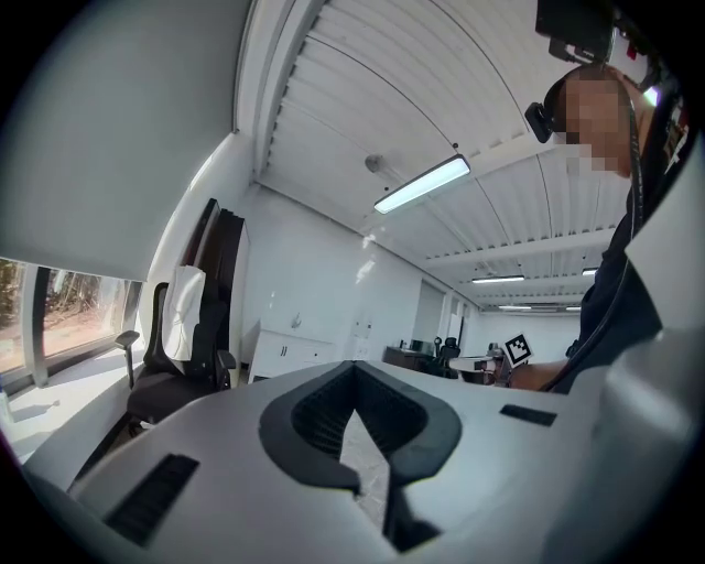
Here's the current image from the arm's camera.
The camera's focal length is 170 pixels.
Input: Give me the depth of the cabinet at pixel (289, 353).
Output: 198 centimeters
Input: Could you work out the distance between the cabinet at pixel (289, 353) and the surface at (335, 151)?
Output: 262 centimeters
Input: is the surface at (297, 324) more distant from the lens than the surface at (335, 151)
Output: yes
Input: depth check: the surface at (366, 184) vs the surface at (270, 335), which is farther
Output: the surface at (366, 184)
Input: Need depth of the surface at (449, 235) from the camera.
Output: 277 centimeters
Input: More than 500 centimeters between the camera and the surface at (256, 278)?
Output: no
Input: I'd like the distance from the camera to the surface at (301, 357).
Output: 206 centimeters
